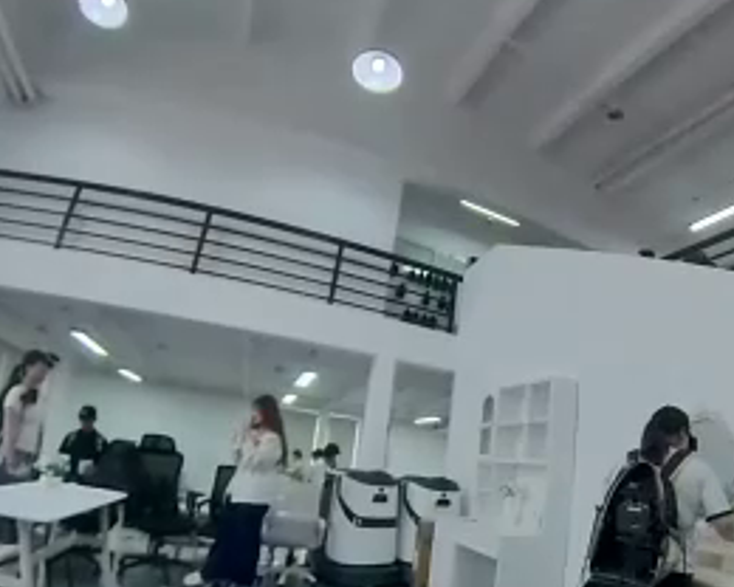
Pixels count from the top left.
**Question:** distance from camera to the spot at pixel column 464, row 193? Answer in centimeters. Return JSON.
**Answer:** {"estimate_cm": 597}

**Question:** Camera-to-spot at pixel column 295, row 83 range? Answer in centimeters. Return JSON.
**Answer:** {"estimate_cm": 564}

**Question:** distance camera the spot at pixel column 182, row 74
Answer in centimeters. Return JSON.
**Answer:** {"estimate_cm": 530}

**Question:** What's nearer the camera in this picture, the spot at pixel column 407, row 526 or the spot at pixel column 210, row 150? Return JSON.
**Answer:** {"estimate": "spot at pixel column 407, row 526"}

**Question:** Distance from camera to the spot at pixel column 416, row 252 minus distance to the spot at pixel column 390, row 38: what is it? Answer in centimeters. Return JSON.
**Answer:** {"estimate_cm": 221}

